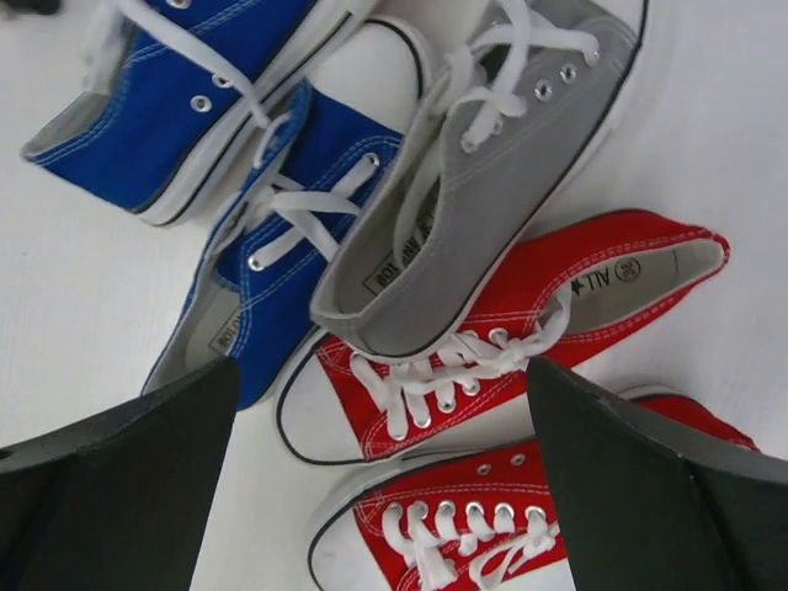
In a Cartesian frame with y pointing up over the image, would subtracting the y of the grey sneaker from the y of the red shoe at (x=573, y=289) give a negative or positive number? Negative
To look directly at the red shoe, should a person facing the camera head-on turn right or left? Left
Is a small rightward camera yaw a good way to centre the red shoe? Yes
